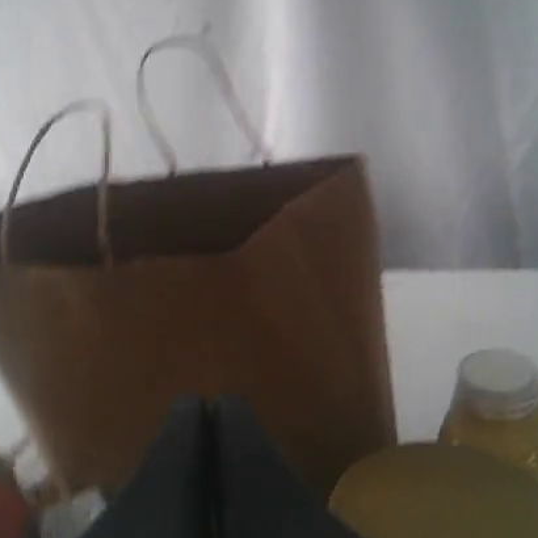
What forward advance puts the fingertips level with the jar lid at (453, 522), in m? 0.115m.
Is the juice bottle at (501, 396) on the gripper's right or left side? Right.
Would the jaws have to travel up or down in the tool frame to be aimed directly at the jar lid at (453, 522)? Down.
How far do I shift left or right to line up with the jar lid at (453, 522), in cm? 10.9cm right.
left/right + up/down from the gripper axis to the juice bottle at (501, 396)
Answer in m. 0.161m right, then 0.108m down.
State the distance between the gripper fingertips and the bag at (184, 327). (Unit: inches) 8.9in.
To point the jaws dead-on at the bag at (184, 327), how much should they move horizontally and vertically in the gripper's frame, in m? 0.004m left, then 0.078m down.
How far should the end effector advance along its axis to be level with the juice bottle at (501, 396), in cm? 19.2cm.
